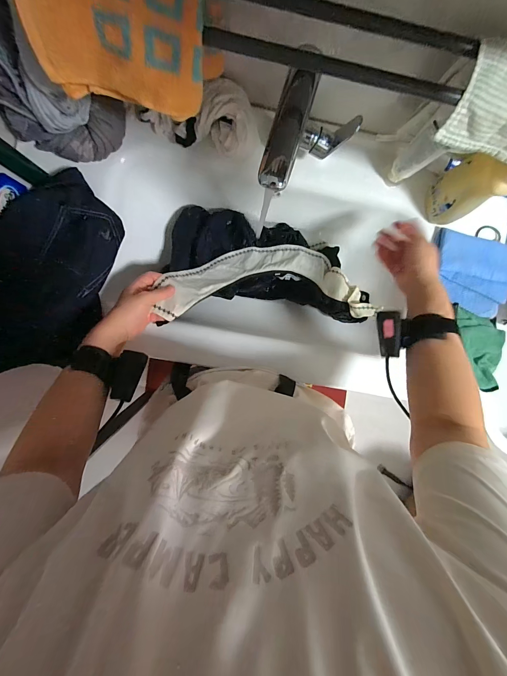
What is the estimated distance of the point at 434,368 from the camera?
38.6cm

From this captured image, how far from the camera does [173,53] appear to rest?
0.262m

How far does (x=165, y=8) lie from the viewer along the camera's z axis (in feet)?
0.786

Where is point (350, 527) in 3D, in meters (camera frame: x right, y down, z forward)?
(0.069, 0.129, 0.222)

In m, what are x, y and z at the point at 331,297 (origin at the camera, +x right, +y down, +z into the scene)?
(0.165, -0.092, 0.620)

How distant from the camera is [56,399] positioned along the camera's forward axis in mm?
379

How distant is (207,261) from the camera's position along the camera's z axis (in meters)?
0.596

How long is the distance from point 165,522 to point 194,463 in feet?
0.165

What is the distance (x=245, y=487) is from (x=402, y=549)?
4.54 inches

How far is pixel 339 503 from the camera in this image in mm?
238

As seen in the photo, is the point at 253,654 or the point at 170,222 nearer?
the point at 253,654

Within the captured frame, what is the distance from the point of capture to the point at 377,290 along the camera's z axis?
60.0cm

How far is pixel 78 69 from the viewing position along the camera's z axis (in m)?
0.295

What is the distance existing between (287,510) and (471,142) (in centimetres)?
42.1

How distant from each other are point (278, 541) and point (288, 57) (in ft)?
1.474

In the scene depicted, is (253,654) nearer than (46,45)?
Yes

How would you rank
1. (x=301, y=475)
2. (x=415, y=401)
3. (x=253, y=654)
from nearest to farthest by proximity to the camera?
(x=253, y=654), (x=301, y=475), (x=415, y=401)

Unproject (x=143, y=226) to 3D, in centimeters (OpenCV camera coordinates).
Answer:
(-21.6, -22.7, 57.7)

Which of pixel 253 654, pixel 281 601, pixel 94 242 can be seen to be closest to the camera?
pixel 253 654

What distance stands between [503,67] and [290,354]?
1.622ft

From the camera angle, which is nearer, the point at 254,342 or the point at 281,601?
the point at 281,601

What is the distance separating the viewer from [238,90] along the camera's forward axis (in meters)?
0.442

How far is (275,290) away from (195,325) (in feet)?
0.589
